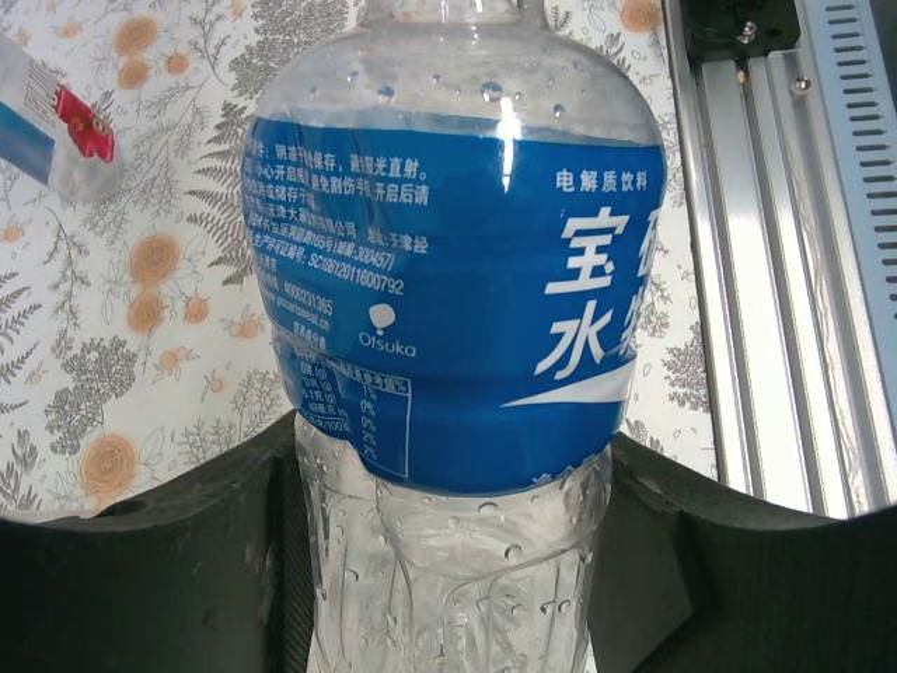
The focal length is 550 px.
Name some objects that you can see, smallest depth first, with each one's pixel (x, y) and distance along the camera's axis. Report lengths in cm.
- metal rail: [789, 157]; 34.8 cm
- light blue plastic strip: [859, 104]; 35.2 cm

